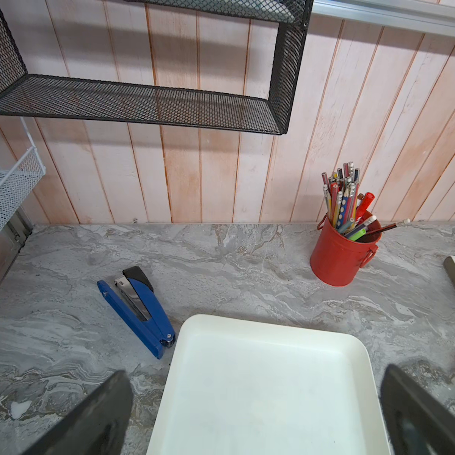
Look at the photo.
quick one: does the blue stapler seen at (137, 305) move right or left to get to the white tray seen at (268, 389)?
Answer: Right
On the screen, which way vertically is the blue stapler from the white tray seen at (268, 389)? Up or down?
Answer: Up
